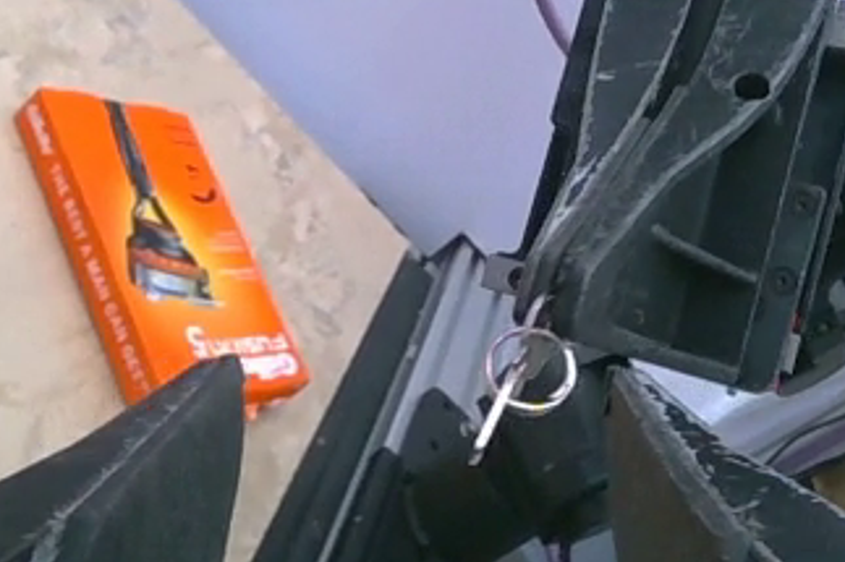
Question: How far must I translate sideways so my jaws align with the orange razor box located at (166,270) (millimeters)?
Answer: 142 mm left.

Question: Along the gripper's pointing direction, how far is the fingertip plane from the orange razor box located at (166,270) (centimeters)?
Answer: 23.6 cm.

